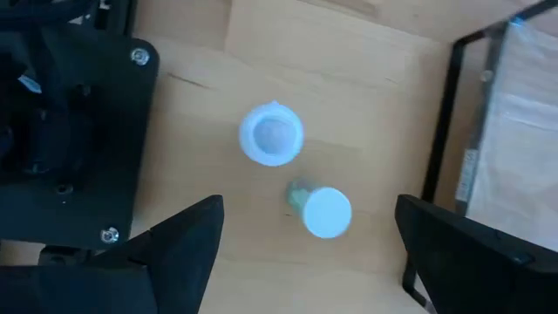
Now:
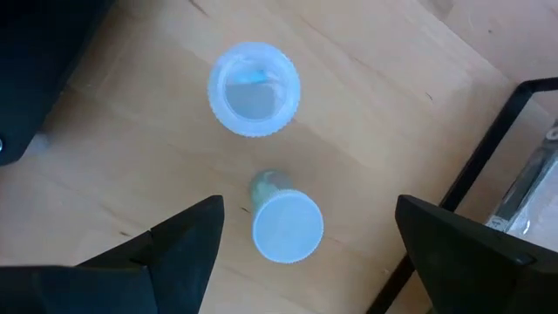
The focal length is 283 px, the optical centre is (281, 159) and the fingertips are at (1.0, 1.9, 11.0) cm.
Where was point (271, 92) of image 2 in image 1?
[286, 132]
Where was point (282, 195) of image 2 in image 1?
[317, 194]
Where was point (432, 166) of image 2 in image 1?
[412, 131]
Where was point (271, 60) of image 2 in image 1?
[278, 114]
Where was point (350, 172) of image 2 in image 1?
[354, 158]
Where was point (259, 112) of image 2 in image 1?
[282, 147]
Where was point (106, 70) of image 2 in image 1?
[153, 154]
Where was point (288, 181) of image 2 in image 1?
[314, 182]
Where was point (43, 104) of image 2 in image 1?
[128, 198]
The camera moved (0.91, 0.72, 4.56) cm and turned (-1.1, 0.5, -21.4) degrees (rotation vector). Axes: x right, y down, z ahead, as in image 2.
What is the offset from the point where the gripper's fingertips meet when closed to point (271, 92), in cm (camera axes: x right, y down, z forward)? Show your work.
In image 1: (286, 132)
Lens distortion: small
Corrected for the turn = (286, 132) rotated by (1.1, -0.5, 21.4) degrees = (294, 130)
Disparity in y = 130 - 92 = 38 px
Pixels from centre = 130 - 159 = -29 px
Depth = (focal length * move down - pixels from centre * move ahead) / disparity = (283 * 0.72 - (-29) * 4.56) / 38 = (203.76 - (-132.24)) / 38 = 336 / 38 = 8.8 cm
Right of the camera = (x - centre x) * depth / focal length = (271 - 281) * 8.8 / 283 = -0.3 cm
Down from the camera = (y - centre y) * depth / focal length = (92 - 159) * 8.8 / 283 = -2.1 cm
Offset = (right, down, depth) - fingertips = (-0.3, -2.1, 8.8) - (1.0, 1.9, 11.0) = (-1.3, -4.0, -2.2) cm
Between the fingers? no
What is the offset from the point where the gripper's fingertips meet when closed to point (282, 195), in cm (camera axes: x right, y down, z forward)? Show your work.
In image 1: (317, 194)
Lens distortion: small
Corrected for the turn = (317, 194) rotated by (1.1, -0.5, 21.4) degrees = (300, 199)
Disparity in x = 300 - 282 = 18 px
Pixels from centre = 300 - 281 = 19 px
Depth = (focal length * move right - pixels from centre * move ahead) / disparity = (283 * 0.91 - 19 * 4.56) / 18 = (257.53 - 86.64) / 18 = 170.89 / 18 = 9.5 cm
Right of the camera = (x - centre x) * depth / focal length = (282 - 281) * 9.5 / 283 = 0.0 cm
Down from the camera = (y - centre y) * depth / focal length = (195 - 159) * 9.5 / 283 = 1.2 cm
Offset = (right, down, depth) - fingertips = (0.0, 1.2, 9.5) - (1.0, 1.9, 11.0) = (-1.0, -0.7, -1.5) cm
Between the fingers? maybe
